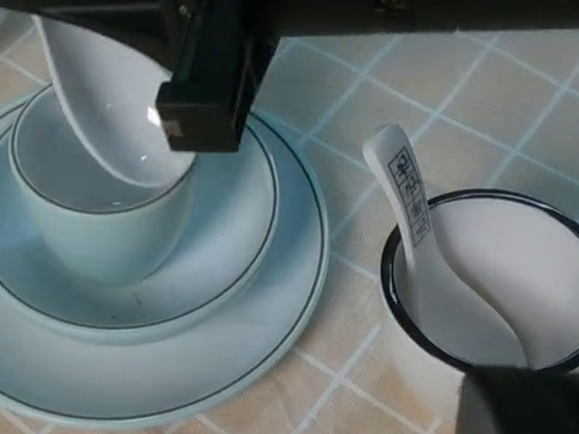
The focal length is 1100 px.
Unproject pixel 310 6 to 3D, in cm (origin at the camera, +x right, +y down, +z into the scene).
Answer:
(0.6, -5.7, 30.1)

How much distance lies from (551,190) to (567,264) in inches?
4.25

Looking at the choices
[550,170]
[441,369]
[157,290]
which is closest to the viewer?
[441,369]

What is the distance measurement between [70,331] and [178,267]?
58 millimetres

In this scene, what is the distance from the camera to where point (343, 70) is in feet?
1.817

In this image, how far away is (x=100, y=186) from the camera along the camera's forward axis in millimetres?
421

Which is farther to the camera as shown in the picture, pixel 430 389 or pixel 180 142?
pixel 430 389

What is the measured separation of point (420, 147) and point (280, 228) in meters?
0.089

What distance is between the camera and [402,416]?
0.451m

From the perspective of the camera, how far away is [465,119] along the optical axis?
538 mm

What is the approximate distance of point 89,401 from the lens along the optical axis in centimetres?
43.1

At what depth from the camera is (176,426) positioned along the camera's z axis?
443 millimetres

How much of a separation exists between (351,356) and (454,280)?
5.7 centimetres

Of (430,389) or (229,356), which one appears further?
(229,356)

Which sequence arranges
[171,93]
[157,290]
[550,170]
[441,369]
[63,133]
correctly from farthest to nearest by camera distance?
[550,170]
[157,290]
[63,133]
[441,369]
[171,93]

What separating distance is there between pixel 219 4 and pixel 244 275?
17.3 cm

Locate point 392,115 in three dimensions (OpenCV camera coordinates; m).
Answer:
(0.048, -0.049, 0.539)

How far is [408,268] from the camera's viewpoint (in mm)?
410

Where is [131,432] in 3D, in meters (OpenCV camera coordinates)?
(-0.062, 0.086, 0.439)

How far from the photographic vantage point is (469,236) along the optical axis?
427mm

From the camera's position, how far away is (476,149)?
52.8 cm

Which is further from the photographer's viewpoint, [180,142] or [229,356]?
[229,356]

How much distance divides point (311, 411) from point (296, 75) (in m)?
0.179
